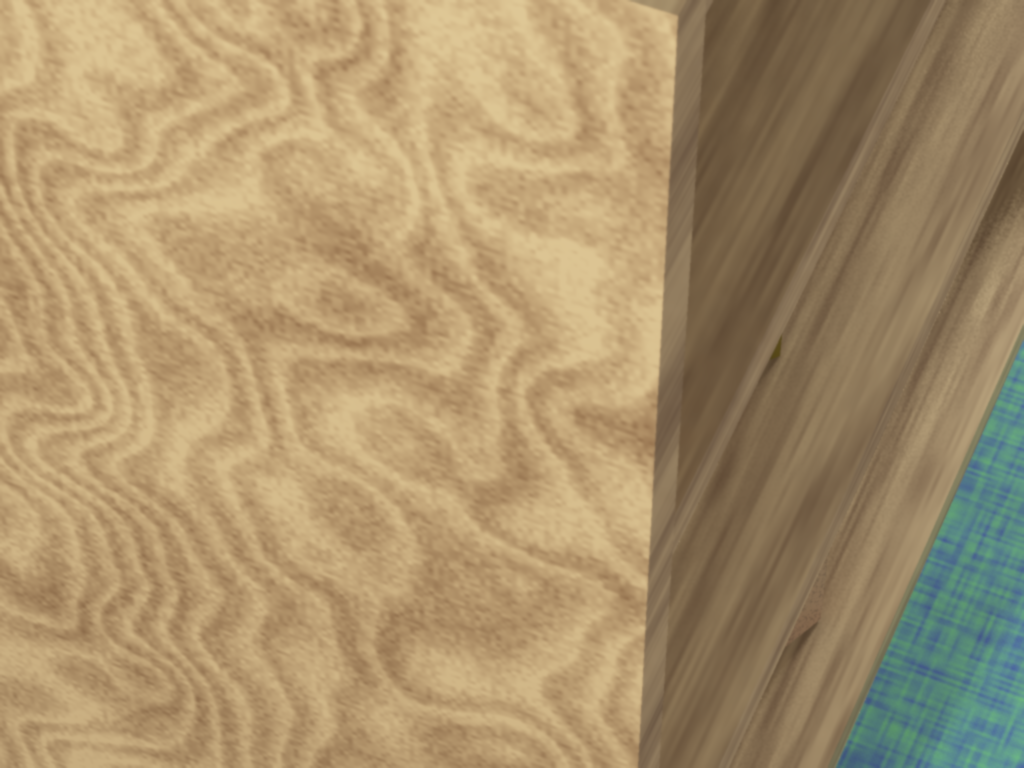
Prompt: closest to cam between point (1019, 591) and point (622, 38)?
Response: Point (622, 38)

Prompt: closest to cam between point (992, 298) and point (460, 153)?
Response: Point (460, 153)

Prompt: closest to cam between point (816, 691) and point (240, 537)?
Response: Point (240, 537)

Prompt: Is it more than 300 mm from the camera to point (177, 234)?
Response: Yes

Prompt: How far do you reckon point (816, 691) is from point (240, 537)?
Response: Around 371 mm

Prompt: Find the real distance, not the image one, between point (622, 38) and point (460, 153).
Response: Around 55 mm

